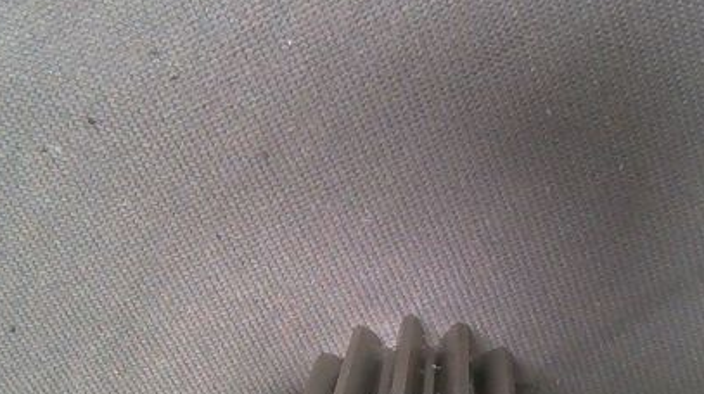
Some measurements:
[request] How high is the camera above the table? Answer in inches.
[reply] 3.8
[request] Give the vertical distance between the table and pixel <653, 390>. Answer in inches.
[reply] 0.0
